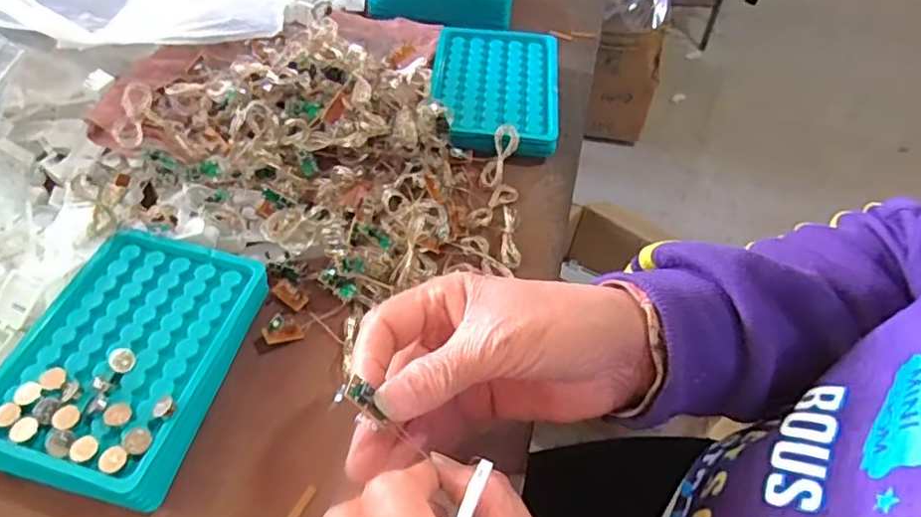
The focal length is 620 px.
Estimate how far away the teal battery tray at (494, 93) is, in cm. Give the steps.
Opposite edges: (491, 30), (491, 153)
Real size ~ 9.6 cm
Apparent size = 153 - 30 = 123 px
Distance from the camera = focal length * real size / apparent size = 620 * 9.6 / 123 = 48.4 cm
